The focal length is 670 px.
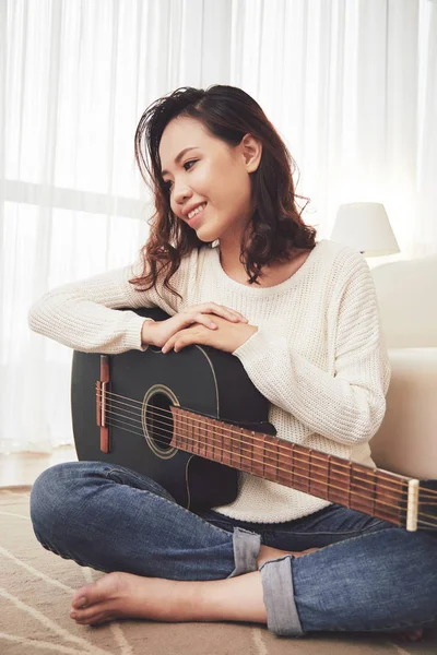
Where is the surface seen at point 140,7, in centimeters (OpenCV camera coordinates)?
(-34, -138, 289)

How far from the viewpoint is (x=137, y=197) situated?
2.98 meters

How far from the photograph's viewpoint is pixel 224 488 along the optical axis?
1.16 metres

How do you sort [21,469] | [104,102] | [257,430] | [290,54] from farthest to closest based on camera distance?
1. [290,54]
2. [104,102]
3. [21,469]
4. [257,430]

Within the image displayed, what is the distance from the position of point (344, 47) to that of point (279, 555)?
10.3 feet

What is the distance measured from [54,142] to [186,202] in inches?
64.3

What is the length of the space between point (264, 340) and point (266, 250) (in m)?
0.24

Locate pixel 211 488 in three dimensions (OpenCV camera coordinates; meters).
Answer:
(-0.01, 0.28, 1.15)

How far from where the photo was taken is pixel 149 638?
986 millimetres

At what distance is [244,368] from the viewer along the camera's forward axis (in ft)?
3.70

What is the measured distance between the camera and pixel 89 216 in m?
2.88

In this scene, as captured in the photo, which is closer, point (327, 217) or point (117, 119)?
point (117, 119)

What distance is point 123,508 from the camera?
1.07 meters

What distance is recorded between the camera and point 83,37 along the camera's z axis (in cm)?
278

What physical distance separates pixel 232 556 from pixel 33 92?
222 cm

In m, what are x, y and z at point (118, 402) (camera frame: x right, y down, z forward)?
(-0.20, 0.15, 1.34)

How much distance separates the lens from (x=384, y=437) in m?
1.34

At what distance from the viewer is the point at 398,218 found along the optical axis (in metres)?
3.76

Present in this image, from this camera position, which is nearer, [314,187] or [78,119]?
[78,119]

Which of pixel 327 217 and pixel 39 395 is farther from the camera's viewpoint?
pixel 327 217

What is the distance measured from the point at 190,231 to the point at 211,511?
591 millimetres

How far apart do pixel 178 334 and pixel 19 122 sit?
6.03 ft

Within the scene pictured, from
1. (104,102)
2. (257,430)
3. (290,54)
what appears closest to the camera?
(257,430)
